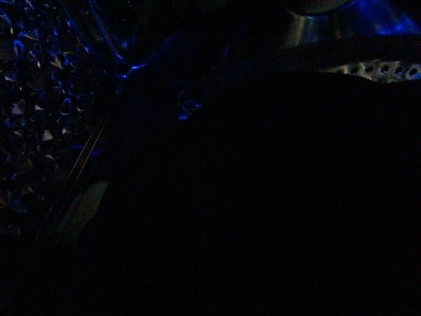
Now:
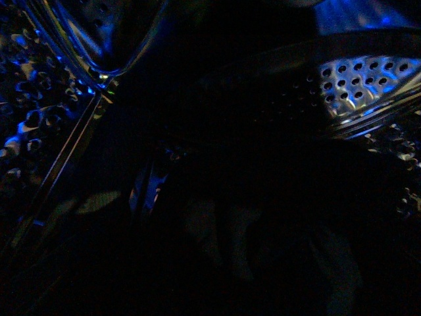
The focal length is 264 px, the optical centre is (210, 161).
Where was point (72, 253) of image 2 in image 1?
on the gripper
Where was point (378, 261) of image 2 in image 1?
on the gripper
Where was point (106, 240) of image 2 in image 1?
on the gripper
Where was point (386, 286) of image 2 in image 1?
on the gripper
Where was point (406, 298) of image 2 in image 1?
on the gripper
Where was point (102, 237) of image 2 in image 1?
on the gripper
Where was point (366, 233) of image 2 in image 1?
on the gripper
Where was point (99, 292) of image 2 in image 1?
on the gripper
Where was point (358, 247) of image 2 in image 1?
on the gripper
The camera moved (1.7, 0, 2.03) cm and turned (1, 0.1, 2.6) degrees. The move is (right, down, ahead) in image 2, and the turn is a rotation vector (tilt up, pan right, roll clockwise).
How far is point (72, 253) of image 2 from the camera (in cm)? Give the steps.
Match in image 1: it moves with the camera, so can't triangulate
Depth by eye ≈ 7.1 cm
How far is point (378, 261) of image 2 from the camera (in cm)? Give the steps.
Match in image 1: it moves with the camera, so can't triangulate
Depth by eye ≈ 7.9 cm
